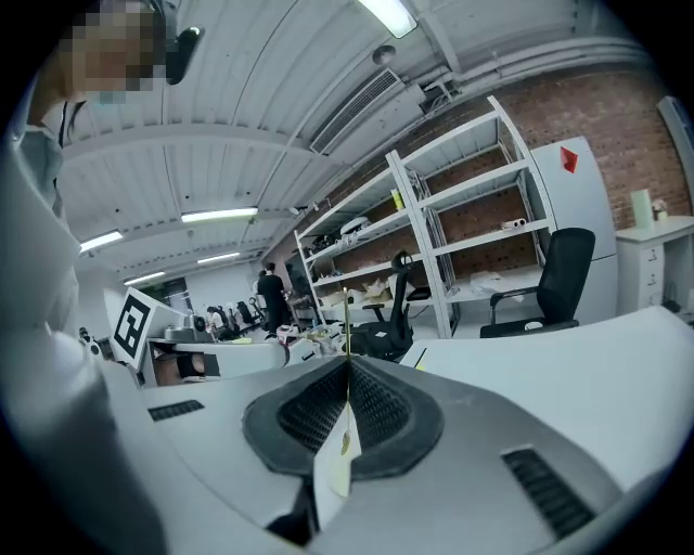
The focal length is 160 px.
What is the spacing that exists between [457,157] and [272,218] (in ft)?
11.699

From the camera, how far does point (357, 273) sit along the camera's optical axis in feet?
6.658

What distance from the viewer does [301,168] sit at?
238.7 centimetres

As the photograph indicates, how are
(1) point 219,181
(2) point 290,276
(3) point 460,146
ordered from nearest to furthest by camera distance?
(3) point 460,146 → (1) point 219,181 → (2) point 290,276

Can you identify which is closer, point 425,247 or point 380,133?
point 425,247

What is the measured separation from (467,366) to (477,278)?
134.6cm

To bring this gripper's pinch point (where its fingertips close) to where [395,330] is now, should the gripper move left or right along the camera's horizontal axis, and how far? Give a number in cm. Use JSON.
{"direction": "right", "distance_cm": 35.7}

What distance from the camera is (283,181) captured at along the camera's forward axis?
2.581m

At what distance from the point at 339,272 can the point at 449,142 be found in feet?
6.425

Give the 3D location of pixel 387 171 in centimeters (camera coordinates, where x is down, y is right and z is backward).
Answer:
(-97.4, 36.3, -136.8)

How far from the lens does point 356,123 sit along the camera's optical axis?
1470 millimetres

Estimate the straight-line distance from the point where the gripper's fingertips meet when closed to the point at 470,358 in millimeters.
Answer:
422

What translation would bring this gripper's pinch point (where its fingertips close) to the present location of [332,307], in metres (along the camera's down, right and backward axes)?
(0.449, -0.253, -2.423)

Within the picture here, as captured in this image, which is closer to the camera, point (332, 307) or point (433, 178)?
point (433, 178)

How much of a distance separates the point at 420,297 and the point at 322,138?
2.129 m

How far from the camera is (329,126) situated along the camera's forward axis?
1455 millimetres

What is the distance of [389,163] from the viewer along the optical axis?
1.333 m

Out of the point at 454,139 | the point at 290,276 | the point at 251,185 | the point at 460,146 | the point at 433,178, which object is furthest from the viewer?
the point at 290,276

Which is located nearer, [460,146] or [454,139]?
[454,139]

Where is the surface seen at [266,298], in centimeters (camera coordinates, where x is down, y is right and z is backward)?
(45.6, -162.2, -299.5)

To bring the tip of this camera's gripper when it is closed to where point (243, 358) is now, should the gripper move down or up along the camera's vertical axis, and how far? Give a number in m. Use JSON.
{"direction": "down", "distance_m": 0.024}

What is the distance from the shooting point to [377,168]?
2.103m

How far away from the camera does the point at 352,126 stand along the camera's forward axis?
4.939ft

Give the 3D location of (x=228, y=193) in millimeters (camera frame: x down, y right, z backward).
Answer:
(-1385, -2036, -2228)

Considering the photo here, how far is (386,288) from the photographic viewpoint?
5.870 feet

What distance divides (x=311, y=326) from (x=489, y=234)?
3447 mm

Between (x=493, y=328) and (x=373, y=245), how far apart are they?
6.264 ft
